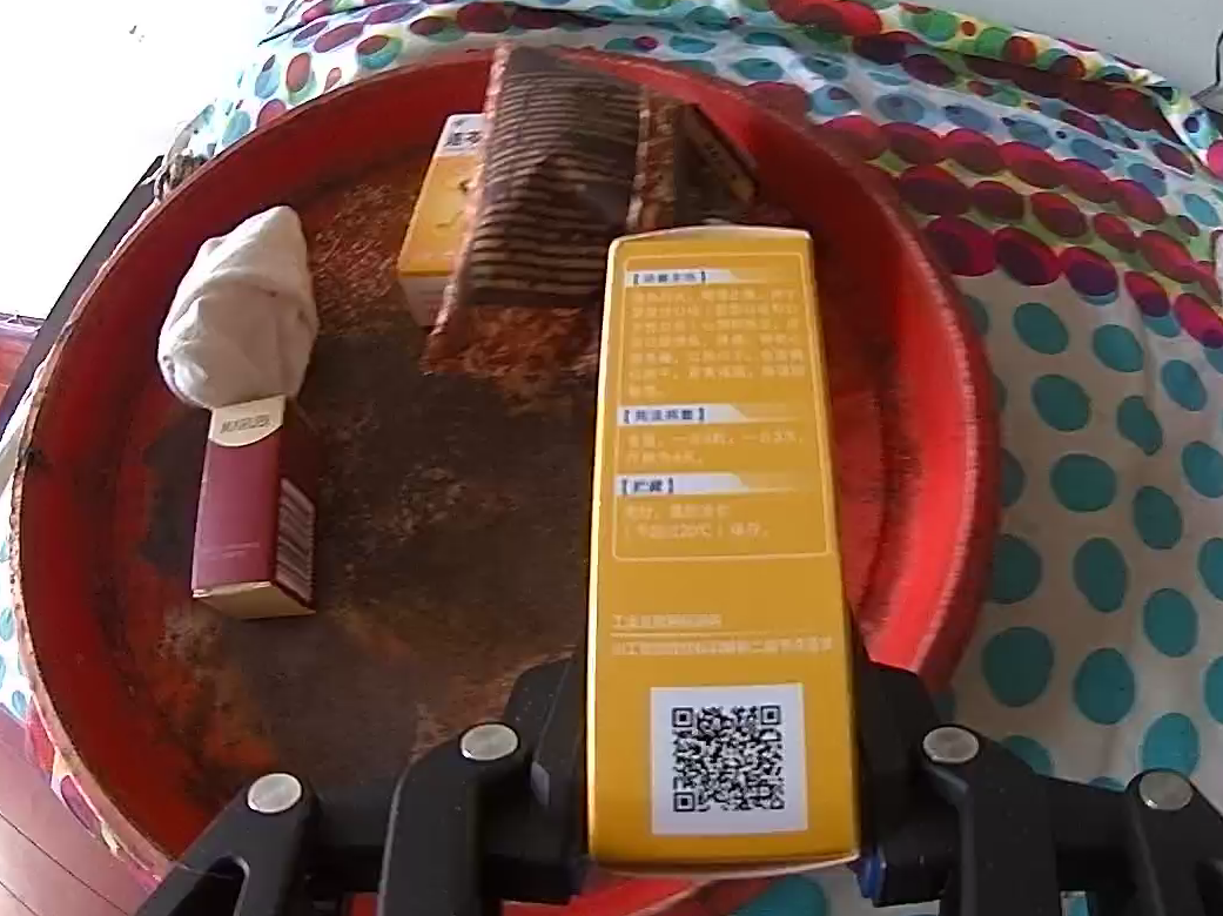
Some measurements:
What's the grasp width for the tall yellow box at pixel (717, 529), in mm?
30 mm
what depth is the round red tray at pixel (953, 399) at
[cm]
20.1 cm
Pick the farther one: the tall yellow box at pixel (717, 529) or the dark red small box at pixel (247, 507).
The dark red small box
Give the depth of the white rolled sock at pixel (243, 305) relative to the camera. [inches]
7.6 in
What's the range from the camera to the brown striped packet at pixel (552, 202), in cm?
18.6 cm
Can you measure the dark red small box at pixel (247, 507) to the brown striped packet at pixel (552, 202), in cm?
12.3 cm
